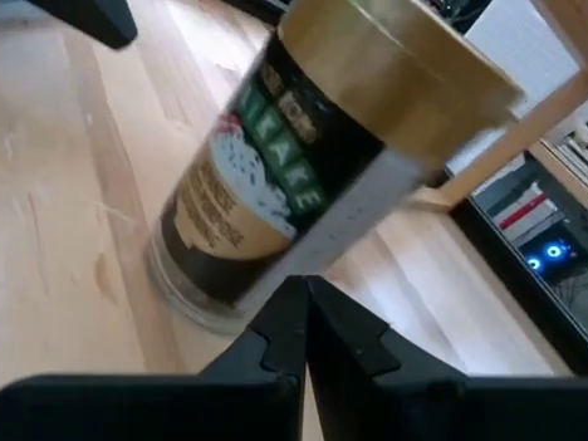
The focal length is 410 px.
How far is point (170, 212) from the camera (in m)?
0.133
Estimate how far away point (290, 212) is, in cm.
10.8
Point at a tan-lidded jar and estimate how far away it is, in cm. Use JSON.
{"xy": [368, 94], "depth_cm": 8.8}
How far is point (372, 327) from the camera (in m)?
0.074
